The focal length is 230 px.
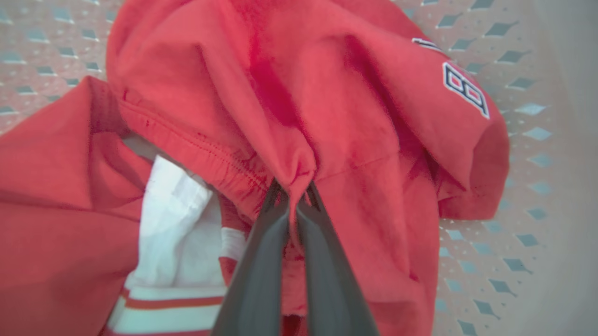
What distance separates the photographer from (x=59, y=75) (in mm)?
110
